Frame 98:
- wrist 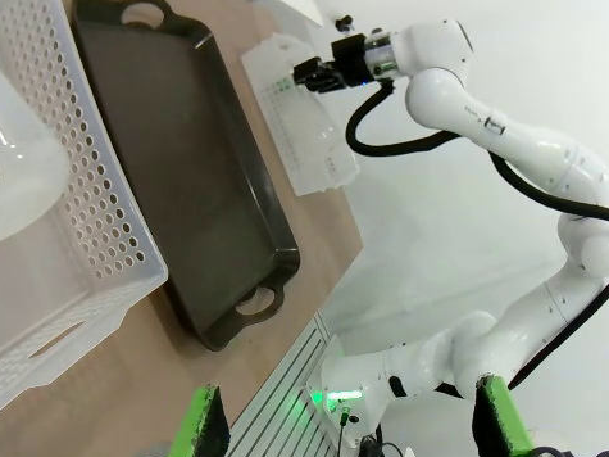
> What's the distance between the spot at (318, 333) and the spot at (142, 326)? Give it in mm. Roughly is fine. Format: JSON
{"result_mm": 724}
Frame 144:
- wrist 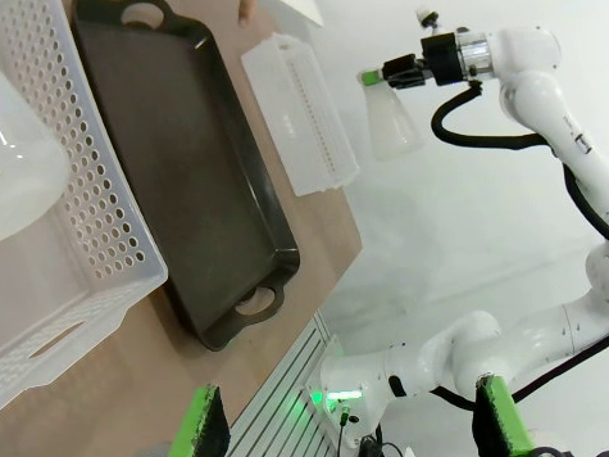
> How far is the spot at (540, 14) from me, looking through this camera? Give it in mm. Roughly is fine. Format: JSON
{"result_mm": 1329}
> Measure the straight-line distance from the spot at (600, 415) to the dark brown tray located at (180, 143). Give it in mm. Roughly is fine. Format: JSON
{"result_mm": 2101}
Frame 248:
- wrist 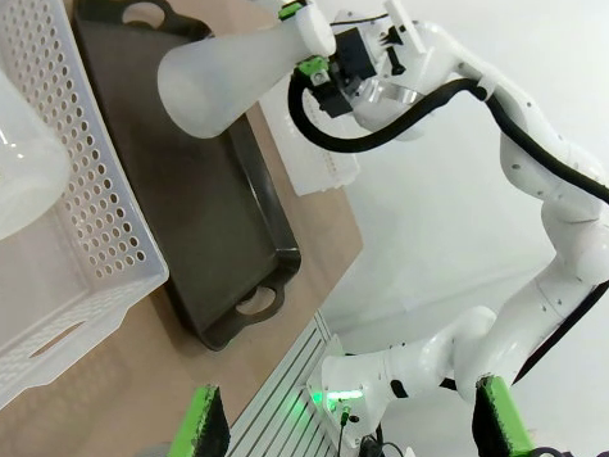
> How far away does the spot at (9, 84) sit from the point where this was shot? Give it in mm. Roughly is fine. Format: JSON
{"result_mm": 255}
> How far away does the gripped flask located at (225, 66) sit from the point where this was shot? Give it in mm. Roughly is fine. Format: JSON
{"result_mm": 438}
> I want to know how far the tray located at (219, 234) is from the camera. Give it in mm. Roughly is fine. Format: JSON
{"result_mm": 548}
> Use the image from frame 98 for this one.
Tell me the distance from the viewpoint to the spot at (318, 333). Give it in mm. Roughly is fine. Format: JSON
{"result_mm": 1078}
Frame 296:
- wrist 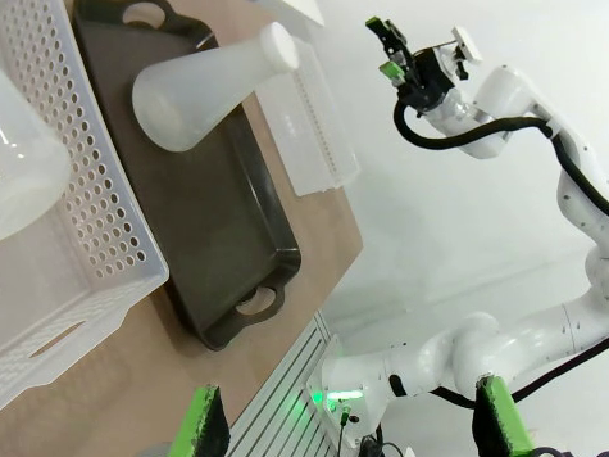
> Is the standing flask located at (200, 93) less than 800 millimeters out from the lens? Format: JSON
{"result": true}
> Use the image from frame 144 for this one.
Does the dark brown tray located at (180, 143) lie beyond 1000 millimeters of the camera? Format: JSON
{"result": false}
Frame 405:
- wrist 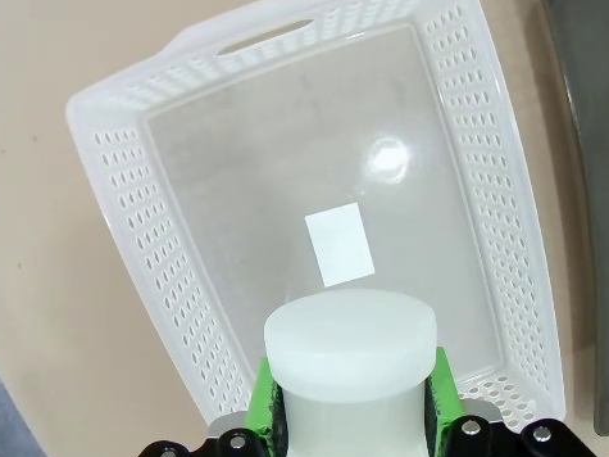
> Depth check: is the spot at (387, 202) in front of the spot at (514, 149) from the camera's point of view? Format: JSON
{"result": false}
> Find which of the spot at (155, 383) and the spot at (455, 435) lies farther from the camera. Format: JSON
{"result": "spot at (155, 383)"}
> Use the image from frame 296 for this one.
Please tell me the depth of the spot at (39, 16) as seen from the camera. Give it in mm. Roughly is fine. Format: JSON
{"result_mm": 295}
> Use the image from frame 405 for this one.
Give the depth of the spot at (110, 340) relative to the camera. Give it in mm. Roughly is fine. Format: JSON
{"result_mm": 316}
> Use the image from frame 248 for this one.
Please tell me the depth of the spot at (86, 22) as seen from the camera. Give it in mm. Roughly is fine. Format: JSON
{"result_mm": 431}
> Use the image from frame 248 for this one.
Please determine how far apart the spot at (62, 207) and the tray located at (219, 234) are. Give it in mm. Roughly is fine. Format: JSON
{"result_mm": 231}
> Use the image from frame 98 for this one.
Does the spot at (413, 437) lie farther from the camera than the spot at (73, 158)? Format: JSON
{"result": true}
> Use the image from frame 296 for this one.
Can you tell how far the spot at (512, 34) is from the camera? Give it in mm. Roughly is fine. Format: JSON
{"result_mm": 1381}
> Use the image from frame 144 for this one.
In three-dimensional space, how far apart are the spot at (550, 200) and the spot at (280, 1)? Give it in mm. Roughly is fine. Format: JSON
{"result_mm": 1202}
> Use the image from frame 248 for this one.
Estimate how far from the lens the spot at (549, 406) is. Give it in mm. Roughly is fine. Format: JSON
{"result_mm": 1758}
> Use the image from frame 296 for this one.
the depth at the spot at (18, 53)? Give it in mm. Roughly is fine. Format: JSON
{"result_mm": 309}
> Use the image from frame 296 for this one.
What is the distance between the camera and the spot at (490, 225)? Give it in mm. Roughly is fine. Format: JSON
{"result_mm": 1692}
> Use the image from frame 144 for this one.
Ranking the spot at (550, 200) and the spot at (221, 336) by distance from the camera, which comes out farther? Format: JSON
{"result": "spot at (550, 200)"}
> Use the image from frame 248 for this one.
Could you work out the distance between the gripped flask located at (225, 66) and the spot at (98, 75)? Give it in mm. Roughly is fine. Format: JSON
{"result_mm": 133}
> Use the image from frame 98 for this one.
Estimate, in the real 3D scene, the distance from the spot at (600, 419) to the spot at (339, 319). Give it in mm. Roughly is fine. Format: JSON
{"result_mm": 1323}
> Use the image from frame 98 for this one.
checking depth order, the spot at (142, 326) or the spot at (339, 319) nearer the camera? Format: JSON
{"result": "spot at (142, 326)"}
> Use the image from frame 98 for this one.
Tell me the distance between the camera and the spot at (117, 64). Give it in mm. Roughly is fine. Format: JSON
{"result_mm": 465}
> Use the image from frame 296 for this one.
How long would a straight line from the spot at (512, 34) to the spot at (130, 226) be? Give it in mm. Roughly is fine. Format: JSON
{"result_mm": 1495}
